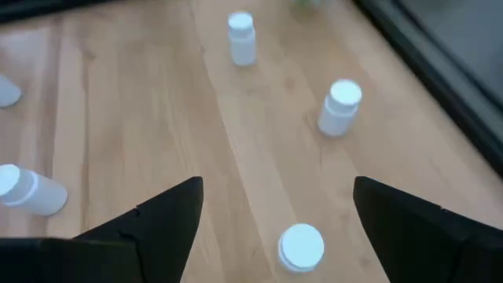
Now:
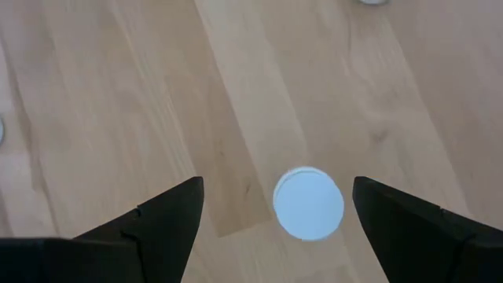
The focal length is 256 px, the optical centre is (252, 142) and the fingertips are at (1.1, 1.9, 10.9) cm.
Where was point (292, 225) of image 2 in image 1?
[295, 255]
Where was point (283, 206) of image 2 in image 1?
[289, 243]
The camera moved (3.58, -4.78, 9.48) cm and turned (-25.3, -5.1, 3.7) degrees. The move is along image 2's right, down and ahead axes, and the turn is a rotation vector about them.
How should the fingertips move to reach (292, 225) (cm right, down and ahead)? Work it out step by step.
Same point in image 1: (295, 255)
Lens distortion: small
Without the rotation = (295, 255) rotated by (25.3, 5.1, -3.7) degrees = (318, 133)
Shift in y = 133 - 225 = -92 px
Pixels from centre = 133 - 142 = -9 px
Depth = (focal length × move down - pixels from centre × move ahead) / shift = (256 × (-4.78) - (-9) × 9.48) / (-92) = (-1223.68 - (-85.32)) / (-92) = -1138.36 / (-92) = 12.4 cm
Right of the camera = (x - centre x) × depth / focal length = (292 - 252) × 12.4 / 256 = 1.9 cm
Down from the camera = (y - centre y) × depth / focal length = (225 - 142) × 12.4 / 256 = 4.0 cm
From the fingertips = (right, down, depth) - fingertips = (1.9, 4.0, 12.4) - (1.1, 1.9, 10.9) = (0.8, 2.1, 1.5) cm
If I closed now, would that point be between the fingertips? no
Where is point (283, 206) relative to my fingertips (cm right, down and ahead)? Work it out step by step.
Same point in image 1: (289, 243)
Lens distortion: small
Without the rotation = (289, 243) rotated by (25.3, 5.1, -3.7) degrees = (312, 123)
Shift in y = 123 - 206 = -83 px
Pixels from centre = 123 - 142 = -19 px
Depth = (focal length × move down - pixels from centre × move ahead) / shift = (256 × (-4.78) - (-19) × 9.48) / (-83) = (-1223.68 - (-180.12)) / (-83) = -1043.56 / (-83) = 12.6 cm
Right of the camera = (x - centre x) × depth / focal length = (283 - 252) × 12.6 / 256 = 1.5 cm
Down from the camera = (y - centre y) × depth / focal length = (206 - 142) × 12.6 / 256 = 3.1 cm
From the fingertips = (right, down, depth) - fingertips = (1.5, 3.1, 12.6) - (1.1, 1.9, 10.9) = (0.4, 1.2, 1.7) cm
If I closed now, would that point be between the fingertips? maybe
